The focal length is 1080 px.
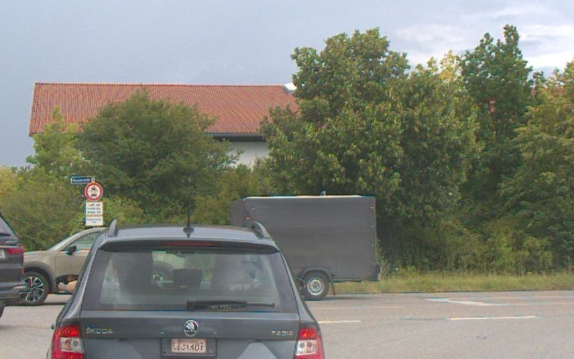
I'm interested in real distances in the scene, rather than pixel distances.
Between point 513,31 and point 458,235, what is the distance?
10428 millimetres

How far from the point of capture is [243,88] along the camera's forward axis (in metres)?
65.6

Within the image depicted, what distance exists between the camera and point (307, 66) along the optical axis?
3820cm

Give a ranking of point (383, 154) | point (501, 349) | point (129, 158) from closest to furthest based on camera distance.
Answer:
1. point (501, 349)
2. point (383, 154)
3. point (129, 158)

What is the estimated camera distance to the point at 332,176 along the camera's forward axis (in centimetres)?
3588

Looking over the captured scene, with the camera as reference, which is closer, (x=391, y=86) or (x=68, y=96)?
(x=391, y=86)

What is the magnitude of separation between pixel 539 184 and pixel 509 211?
2427 millimetres

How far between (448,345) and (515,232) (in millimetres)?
27641

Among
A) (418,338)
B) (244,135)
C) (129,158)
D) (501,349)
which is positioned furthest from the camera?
(244,135)

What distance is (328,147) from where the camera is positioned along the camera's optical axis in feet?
119

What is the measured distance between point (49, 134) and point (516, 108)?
1990 cm

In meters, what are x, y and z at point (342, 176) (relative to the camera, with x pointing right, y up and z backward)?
(1.82, 0.09, -35.75)

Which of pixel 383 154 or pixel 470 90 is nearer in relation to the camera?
pixel 383 154

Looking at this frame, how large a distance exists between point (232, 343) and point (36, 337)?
9.43 meters

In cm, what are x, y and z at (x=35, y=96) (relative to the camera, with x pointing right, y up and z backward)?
(-1407, 439, -5997)

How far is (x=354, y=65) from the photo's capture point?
3696cm

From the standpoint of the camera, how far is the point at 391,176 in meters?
35.5

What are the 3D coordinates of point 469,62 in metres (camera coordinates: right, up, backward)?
(7.86, 4.80, -47.44)

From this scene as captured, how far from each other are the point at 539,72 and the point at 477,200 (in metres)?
5.81

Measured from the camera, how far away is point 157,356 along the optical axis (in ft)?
17.4

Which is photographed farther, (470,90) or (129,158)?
(470,90)

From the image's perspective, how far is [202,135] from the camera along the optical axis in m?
43.8

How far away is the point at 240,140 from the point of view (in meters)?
53.6
